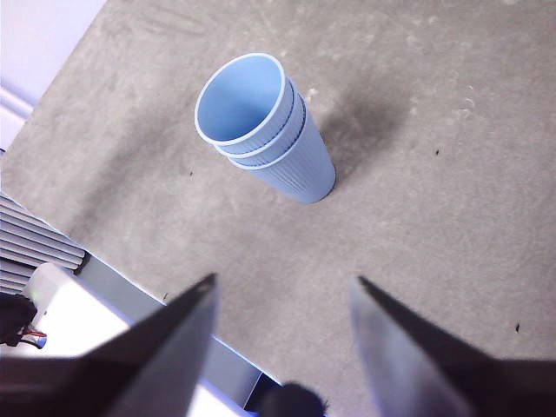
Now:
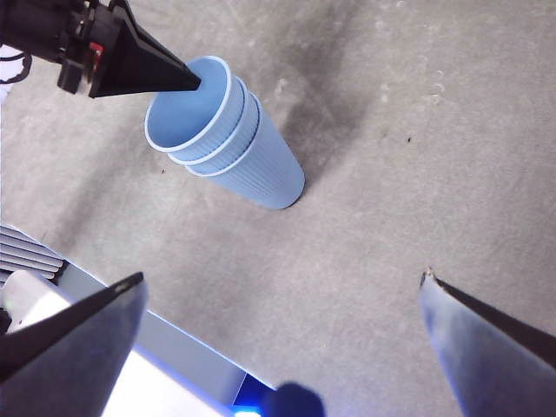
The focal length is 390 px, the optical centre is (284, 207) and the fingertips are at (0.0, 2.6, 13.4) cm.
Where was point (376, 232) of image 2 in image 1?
[401, 242]
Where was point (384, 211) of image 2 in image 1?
[409, 221]
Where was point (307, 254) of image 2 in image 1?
[330, 261]
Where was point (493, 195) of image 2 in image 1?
[521, 211]
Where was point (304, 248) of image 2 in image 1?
[327, 255]
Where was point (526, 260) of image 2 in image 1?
[552, 276]
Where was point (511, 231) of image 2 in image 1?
[538, 247]
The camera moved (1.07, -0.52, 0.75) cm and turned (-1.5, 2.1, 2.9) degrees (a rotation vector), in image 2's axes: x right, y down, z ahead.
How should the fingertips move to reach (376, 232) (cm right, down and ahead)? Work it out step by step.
Same point in image 1: (401, 242)
Lens distortion: small, but the point shifts too little to triangulate reliably
Depth ≈ 35.2 cm
Right of the camera = (x - centre x) * depth / focal length = (376 - 284) * 35.2 / 390 = 8.3 cm
Down from the camera = (y - centre y) * depth / focal length = (232 - 207) * 35.2 / 390 = 2.3 cm
Offset = (right, down, depth) - fingertips = (8.3, 2.3, 35.2) - (0.0, 2.6, 13.4) = (8.3, -0.3, 21.8) cm
Would the fingertips close on that exact spot? no
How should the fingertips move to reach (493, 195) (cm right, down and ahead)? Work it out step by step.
Same point in image 1: (521, 211)
Lens distortion: small
Without the rotation = (521, 211) rotated by (1.5, -2.1, -2.9) degrees = (502, 189)
Shift in x = 502 - 493 = 9 px, too small to triangulate
Depth ≈ 31.9 cm
Right of the camera ≈ 16.9 cm
Down from the camera ≈ -0.9 cm
Offset = (right, down, depth) - fingertips = (16.9, -0.9, 31.9) - (0.0, 2.6, 13.4) = (16.9, -3.5, 18.5) cm
Would the fingertips close on that exact spot? no
